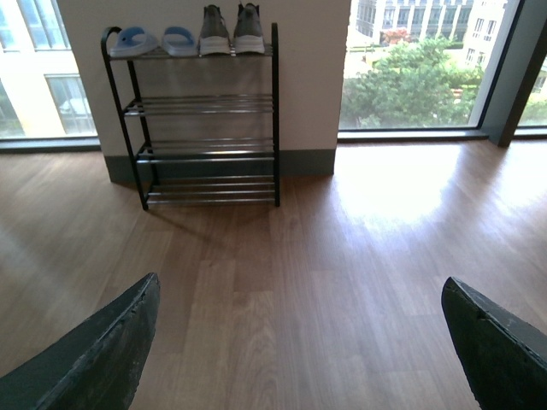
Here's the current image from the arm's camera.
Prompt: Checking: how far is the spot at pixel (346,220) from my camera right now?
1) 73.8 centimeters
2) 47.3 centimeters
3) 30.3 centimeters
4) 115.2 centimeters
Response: 4

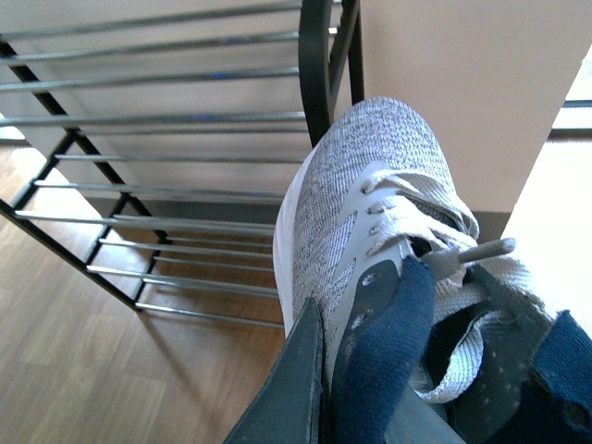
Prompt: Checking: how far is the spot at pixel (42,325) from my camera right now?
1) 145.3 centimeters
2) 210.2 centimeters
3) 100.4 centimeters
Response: 3

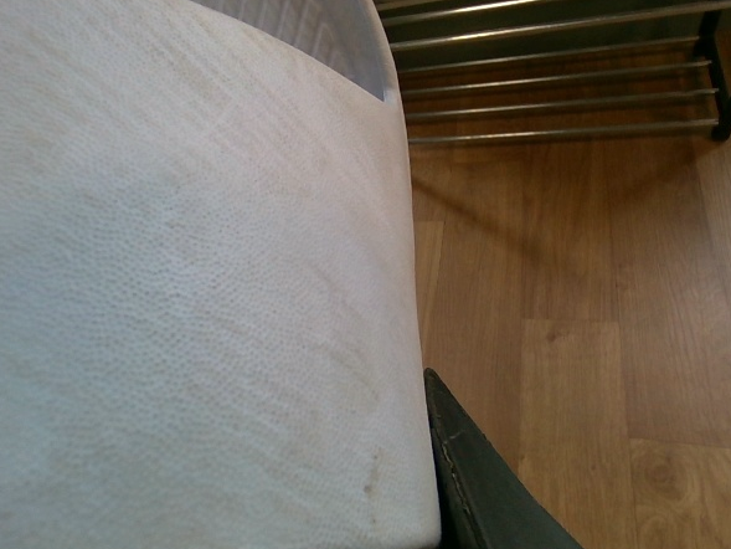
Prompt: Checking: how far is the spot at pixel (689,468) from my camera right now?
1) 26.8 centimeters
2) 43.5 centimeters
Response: 2

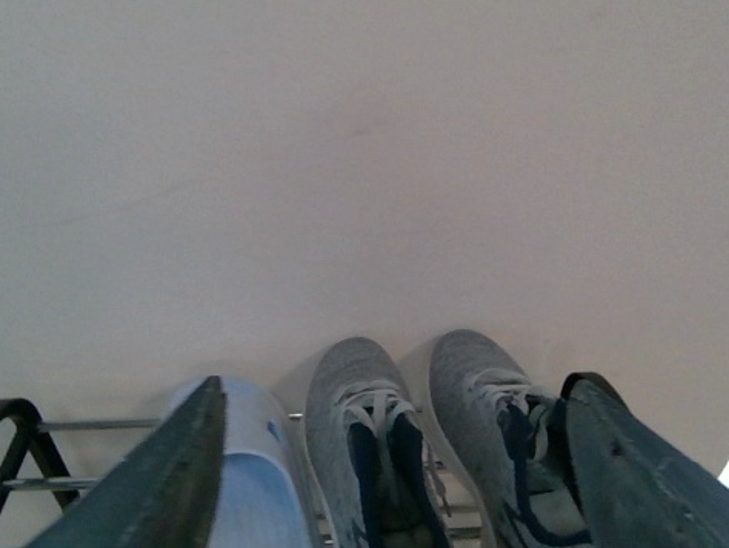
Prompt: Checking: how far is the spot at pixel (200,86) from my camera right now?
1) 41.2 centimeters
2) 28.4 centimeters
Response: 1

